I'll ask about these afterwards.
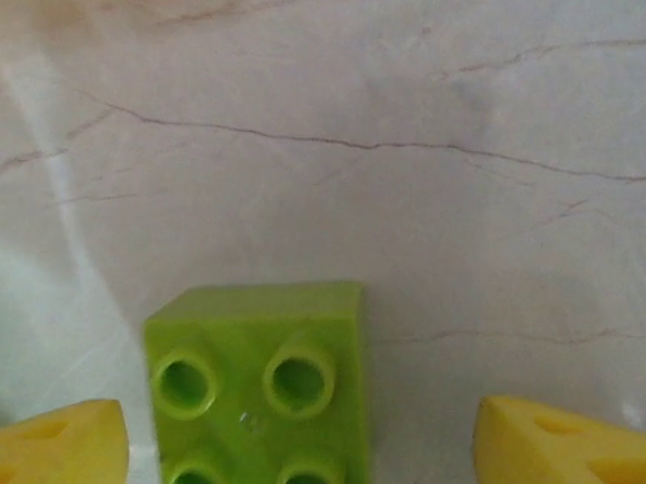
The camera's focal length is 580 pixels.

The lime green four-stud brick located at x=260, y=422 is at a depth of 8.4 centimeters.
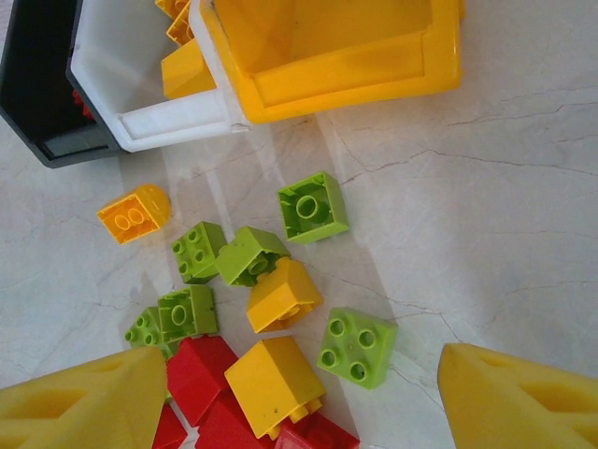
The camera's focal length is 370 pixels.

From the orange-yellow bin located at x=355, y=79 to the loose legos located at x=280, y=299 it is 11.9 centimeters.
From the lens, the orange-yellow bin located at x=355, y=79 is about 18.4 centimeters away.
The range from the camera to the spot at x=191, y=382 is 21.3 centimeters.
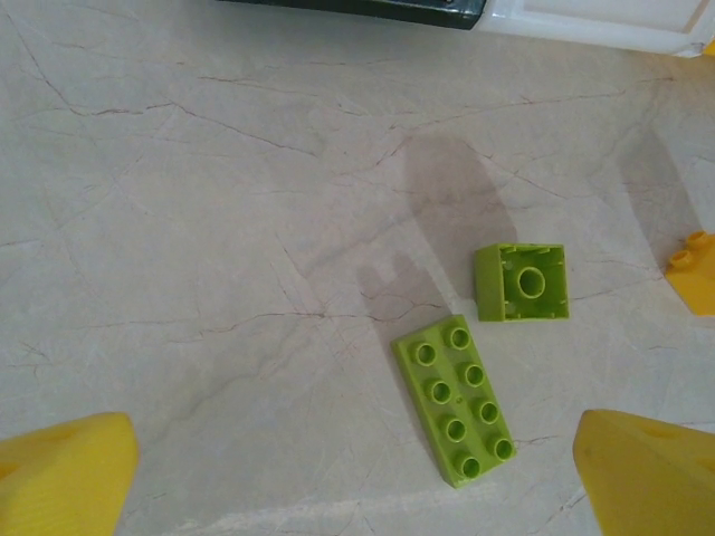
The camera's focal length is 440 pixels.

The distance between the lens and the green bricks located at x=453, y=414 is 17.5 centimeters.
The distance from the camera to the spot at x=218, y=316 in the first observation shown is 8.4 centimeters.
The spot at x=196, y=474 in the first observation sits 8.6 centimeters from the camera.
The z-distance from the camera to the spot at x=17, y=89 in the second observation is 31.9 centimeters.
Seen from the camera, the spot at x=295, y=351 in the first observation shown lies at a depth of 7.8 centimeters.
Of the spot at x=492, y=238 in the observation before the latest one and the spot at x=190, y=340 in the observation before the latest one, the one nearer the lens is the spot at x=492, y=238 in the observation before the latest one.
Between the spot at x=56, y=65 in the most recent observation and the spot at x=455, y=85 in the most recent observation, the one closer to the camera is the spot at x=56, y=65 in the most recent observation.
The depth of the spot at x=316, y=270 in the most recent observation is 17.9 centimeters.
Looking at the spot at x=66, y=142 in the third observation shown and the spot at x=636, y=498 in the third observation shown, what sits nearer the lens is the spot at x=636, y=498 in the third observation shown.
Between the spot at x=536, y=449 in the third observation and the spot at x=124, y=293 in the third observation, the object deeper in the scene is the spot at x=536, y=449 in the third observation.
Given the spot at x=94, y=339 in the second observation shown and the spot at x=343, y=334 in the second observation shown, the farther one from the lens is the spot at x=94, y=339 in the second observation shown.
